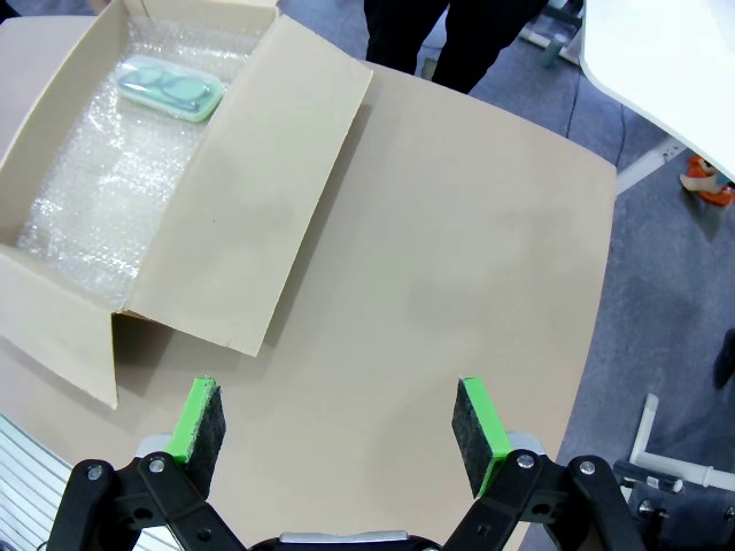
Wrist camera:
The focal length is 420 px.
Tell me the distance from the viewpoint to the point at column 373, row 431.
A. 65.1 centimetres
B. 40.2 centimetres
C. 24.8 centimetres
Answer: B. 40.2 centimetres
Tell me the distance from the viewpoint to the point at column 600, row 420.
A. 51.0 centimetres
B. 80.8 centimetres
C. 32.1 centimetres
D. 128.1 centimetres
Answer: D. 128.1 centimetres
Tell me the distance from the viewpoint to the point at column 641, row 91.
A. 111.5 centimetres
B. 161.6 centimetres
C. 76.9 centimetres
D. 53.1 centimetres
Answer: D. 53.1 centimetres
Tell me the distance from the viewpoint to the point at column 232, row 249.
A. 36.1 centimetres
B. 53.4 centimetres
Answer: A. 36.1 centimetres
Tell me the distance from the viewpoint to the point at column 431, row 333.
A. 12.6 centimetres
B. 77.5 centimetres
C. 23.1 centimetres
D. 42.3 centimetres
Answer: D. 42.3 centimetres
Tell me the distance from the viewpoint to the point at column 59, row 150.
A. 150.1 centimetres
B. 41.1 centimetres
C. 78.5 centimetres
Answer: B. 41.1 centimetres
